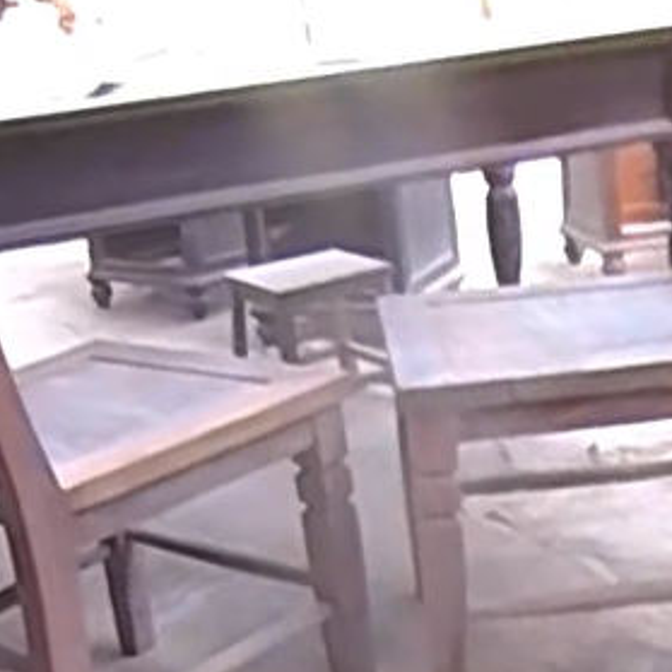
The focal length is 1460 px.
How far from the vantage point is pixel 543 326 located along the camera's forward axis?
1821 millimetres

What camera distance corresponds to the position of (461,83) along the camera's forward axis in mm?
2108

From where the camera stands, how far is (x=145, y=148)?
1866 millimetres

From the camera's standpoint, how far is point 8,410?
4.561 feet

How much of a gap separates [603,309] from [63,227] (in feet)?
2.252

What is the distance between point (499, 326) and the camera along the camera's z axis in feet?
6.009

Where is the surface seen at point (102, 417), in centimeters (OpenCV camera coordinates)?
(-27.4, 9.6, 171.0)

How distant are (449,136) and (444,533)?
0.716 metres

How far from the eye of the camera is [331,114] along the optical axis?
2.012m

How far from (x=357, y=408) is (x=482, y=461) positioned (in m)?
0.417

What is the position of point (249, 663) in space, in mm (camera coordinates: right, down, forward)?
(-105, 395, 1766)

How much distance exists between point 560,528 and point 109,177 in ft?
3.229

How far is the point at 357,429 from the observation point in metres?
2.299

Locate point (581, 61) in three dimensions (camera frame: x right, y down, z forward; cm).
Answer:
(36.6, -41.0, 219.2)

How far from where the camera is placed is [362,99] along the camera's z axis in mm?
2018

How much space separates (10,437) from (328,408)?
0.409 m

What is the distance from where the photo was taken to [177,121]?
1.881 m

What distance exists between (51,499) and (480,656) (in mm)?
715
